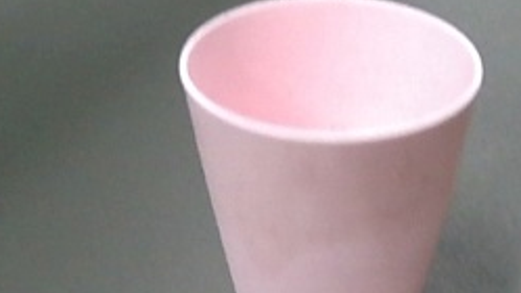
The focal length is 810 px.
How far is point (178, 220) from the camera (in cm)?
28.0
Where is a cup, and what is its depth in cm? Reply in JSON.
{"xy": [331, 164], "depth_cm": 18.3}
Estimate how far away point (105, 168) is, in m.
0.301
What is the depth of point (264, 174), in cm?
18.8
